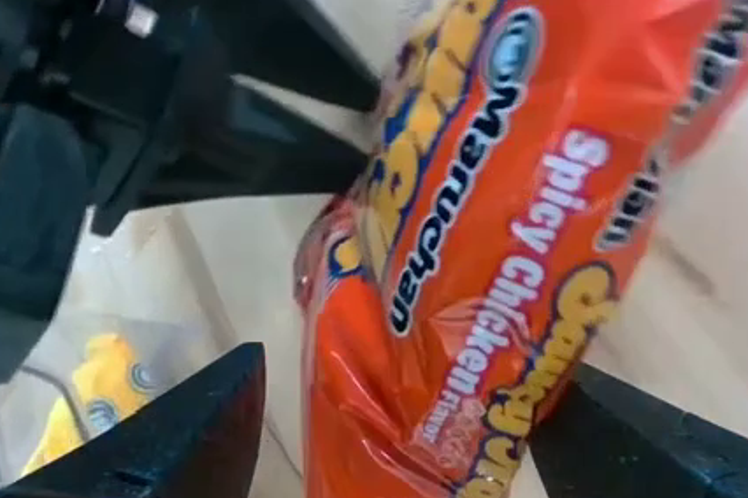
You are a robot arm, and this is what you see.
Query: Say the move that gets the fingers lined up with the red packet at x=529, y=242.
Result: Go 1.4 cm to the right and 3.2 cm up.
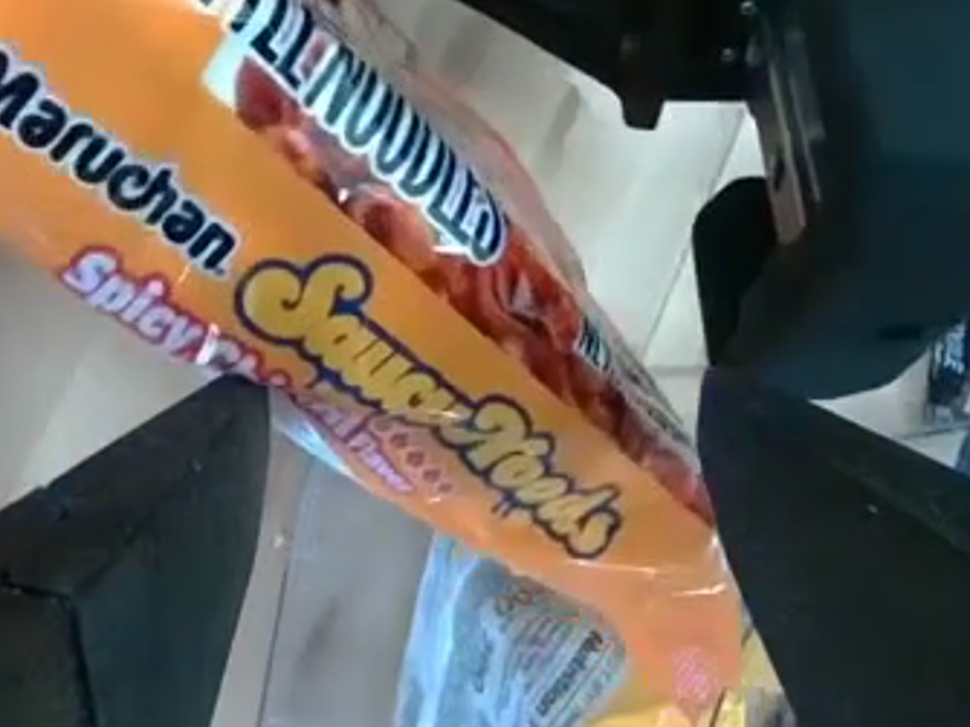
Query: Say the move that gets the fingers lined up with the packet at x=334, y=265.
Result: Go 1.7 cm to the left and 1.8 cm up.
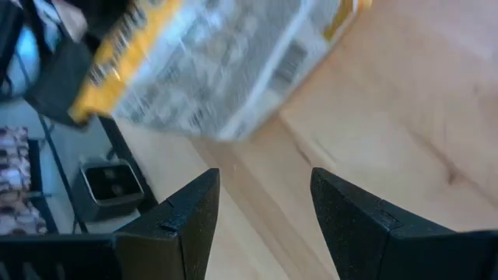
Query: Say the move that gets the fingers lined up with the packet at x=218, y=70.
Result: Go 2.3 cm to the left and 4.4 cm up.
